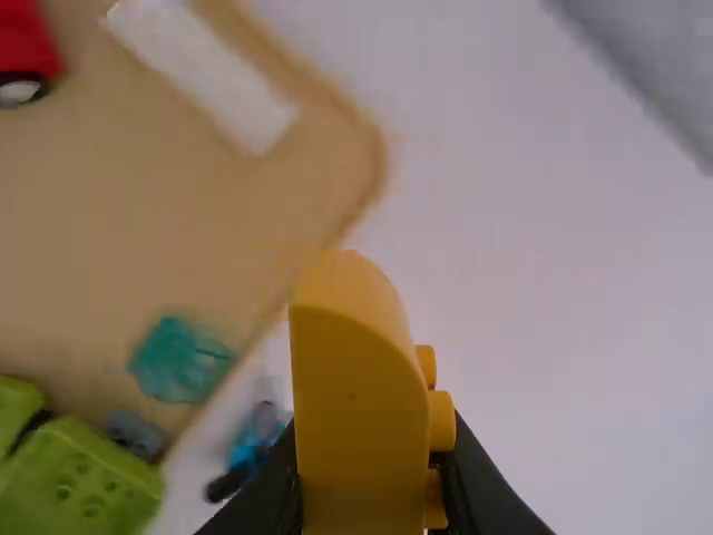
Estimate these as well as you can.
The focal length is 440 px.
From where the camera sits, does the spot at (333, 349) lie nearer than the white strip near (211, 79)? yes
From where the camera is, is the spot at (246, 219) the more distant one compared to the spot at (682, 375)? no
What's the range from the camera to the red car near (21, 49)? Round it. Say it as you would aloud. seven inches
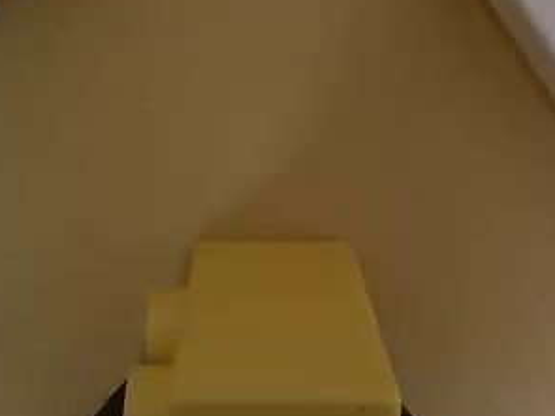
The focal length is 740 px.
What's the range from the camera to the spot at (100, 63)? Round it. Say it as you would aloud. three inches
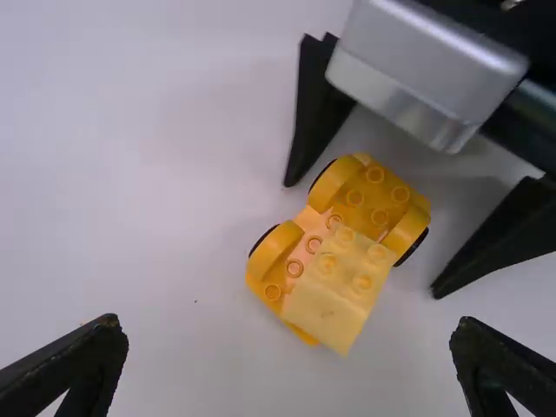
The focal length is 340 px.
What's the range from the camera to the yellow car near (334, 248)? Round it. Say it as you would aloud. six inches
